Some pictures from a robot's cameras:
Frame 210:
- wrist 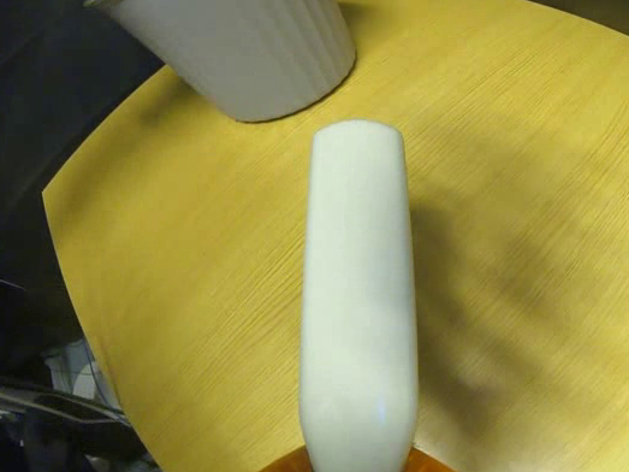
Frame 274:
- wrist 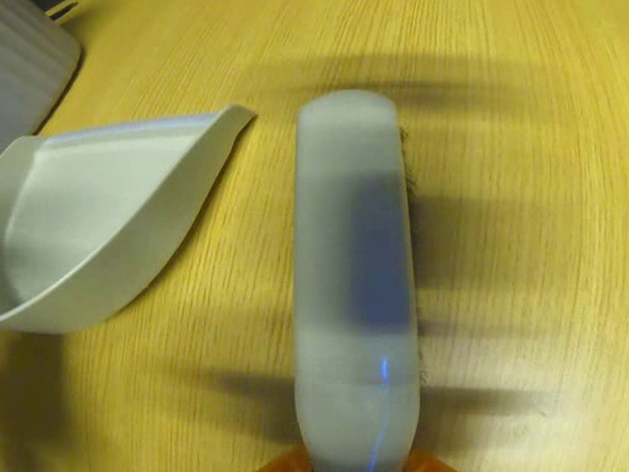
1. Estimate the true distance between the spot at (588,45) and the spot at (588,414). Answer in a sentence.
The vector from the spot at (588,45) to the spot at (588,414) has a length of 22.3cm.
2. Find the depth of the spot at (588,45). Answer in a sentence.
The estimated depth of the spot at (588,45) from the camera is 15.7cm.
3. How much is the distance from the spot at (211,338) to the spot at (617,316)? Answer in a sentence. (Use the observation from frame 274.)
Measured in 3D, the distance from the spot at (211,338) to the spot at (617,316) is 17.5cm.
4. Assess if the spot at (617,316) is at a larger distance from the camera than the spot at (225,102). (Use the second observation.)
no
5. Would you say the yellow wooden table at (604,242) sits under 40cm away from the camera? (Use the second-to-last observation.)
yes
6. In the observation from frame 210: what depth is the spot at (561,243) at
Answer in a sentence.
The distance from the camera to the spot at (561,243) is 20.3cm.
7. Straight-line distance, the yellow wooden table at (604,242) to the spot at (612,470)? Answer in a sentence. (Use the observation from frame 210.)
As the crow flies, the yellow wooden table at (604,242) to the spot at (612,470) is 16.2cm.
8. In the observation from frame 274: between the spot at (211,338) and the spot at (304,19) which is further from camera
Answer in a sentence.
Of the spot at (211,338) and the spot at (304,19), the one sitting further away is the spot at (304,19).
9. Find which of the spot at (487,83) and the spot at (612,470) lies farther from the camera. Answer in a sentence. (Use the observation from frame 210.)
Of the spot at (487,83) and the spot at (612,470), the more remote from the camera is the spot at (487,83).
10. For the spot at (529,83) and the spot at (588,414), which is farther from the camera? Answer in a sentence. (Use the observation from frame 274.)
Depth comparison of the spot at (529,83) and the spot at (588,414): the farther is the spot at (529,83).
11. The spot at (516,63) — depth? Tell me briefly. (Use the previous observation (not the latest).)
Measured from the camera, the spot at (516,63) is 27.2cm away.
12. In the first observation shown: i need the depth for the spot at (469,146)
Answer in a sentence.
Seen from the camera, the spot at (469,146) lies at a depth of 25.5cm.
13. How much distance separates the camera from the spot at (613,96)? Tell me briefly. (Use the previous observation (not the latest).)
From the lens, the spot at (613,96) is about 22.5cm away.
